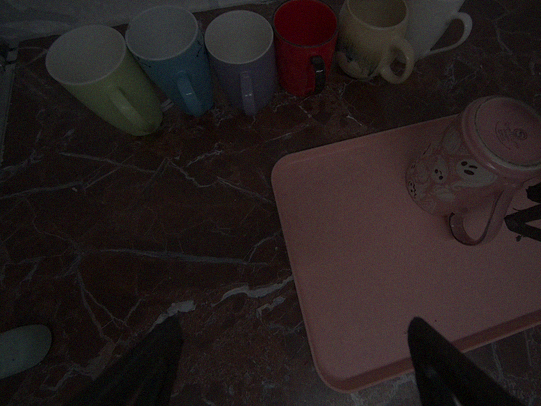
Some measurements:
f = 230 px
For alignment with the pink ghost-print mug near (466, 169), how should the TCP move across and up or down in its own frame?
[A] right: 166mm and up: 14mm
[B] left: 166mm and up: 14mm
A
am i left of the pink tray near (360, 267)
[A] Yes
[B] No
A
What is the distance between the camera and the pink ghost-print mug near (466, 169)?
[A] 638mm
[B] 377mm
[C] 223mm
C
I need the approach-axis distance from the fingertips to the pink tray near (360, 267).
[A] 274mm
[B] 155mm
B
